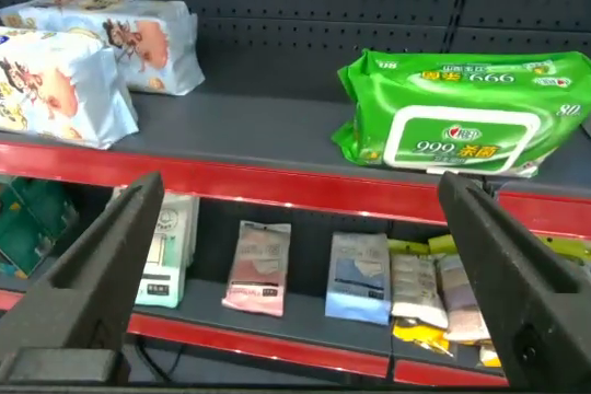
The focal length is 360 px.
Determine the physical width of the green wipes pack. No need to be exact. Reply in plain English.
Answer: The green wipes pack is approximately 10 centimetres in width.
